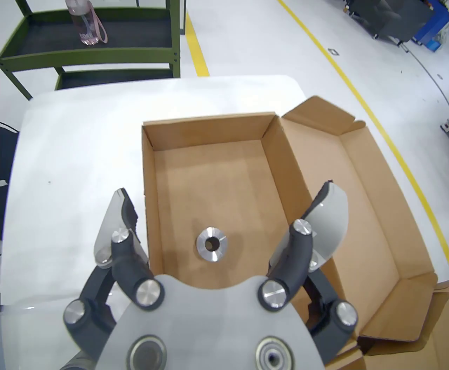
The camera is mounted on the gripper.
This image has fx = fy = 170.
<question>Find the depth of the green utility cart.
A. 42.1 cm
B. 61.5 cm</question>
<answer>B</answer>
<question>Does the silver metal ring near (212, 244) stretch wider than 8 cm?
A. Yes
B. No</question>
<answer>B</answer>
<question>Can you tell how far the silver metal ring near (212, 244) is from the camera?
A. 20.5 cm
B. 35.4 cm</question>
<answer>A</answer>
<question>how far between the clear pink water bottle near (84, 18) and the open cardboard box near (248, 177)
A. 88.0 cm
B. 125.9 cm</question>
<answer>A</answer>
